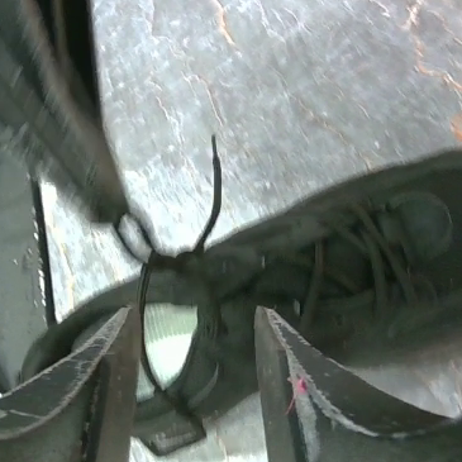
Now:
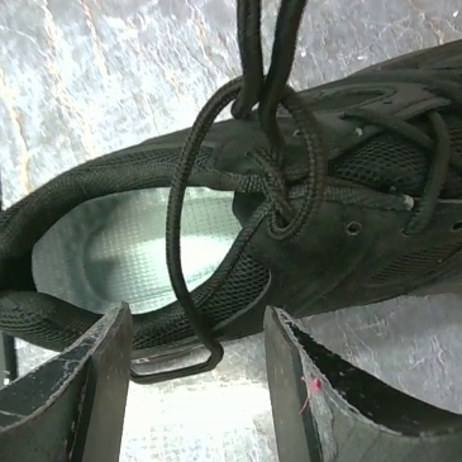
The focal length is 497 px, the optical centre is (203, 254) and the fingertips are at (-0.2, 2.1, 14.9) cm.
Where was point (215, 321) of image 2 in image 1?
[189, 399]
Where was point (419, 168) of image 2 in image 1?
[304, 284]
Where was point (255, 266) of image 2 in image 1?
[205, 359]
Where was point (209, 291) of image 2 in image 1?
[181, 378]
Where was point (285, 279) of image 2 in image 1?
[227, 367]
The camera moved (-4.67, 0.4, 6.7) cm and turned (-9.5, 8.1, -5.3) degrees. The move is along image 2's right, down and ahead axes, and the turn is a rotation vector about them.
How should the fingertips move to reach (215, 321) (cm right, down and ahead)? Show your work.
Same point in image 1: (189, 399)
Lens distortion: small
With the camera's turn undone = (189, 399) rotated by (9.5, -8.1, 5.3) degrees = (110, 309)
Disparity in x = 110 - 215 = -105 px
Pixels from centre = 110 - 203 = -93 px
Depth = (focal length * move right - pixels from centre * move ahead) / disparity = (497 * (-4.67) - (-93) * 6.7) / (-105) = (-2320.99 - (-623.1)) / (-105) = -1697.89 / (-105) = 16.2 cm
Right of the camera = (x - centre x) * depth / focal length = (215 - 203) * 16.2 / 497 = 0.4 cm
Down from the camera = (y - centre y) * depth / focal length = (321 - 254) * 16.2 / 497 = 2.2 cm
From the fingertips = (right, down, depth) - fingertips = (0.4, 2.2, 16.2) - (-0.2, 2.1, 14.9) = (0.6, 0.1, 1.3) cm
Would closing now pinch that exact spot? maybe
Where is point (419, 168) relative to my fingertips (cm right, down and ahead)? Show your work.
Same point in image 1: (304, 284)
Lens distortion: small
With the camera's turn undone = (304, 284) rotated by (9.5, -8.1, 5.3) degrees = (233, 207)
Disparity in x = 233 - 419 = -186 px
Pixels from centre = 233 - 203 = 30 px
Depth = (focal length * move right - pixels from centre * move ahead) / disparity = (497 * (-4.67) - 30 * 6.7) / (-186) = (-2320.99 - 201) / (-186) = -2521.99 / (-186) = 13.6 cm
Right of the camera = (x - centre x) * depth / focal length = (419 - 203) * 13.6 / 497 = 5.9 cm
Down from the camera = (y - centre y) * depth / focal length = (168 - 254) * 13.6 / 497 = -2.4 cm
From the fingertips = (right, down, depth) - fingertips = (5.9, -2.4, 13.6) - (-0.2, 2.1, 14.9) = (6.1, -4.5, -1.3) cm
Would closing now pinch that exact spot? no
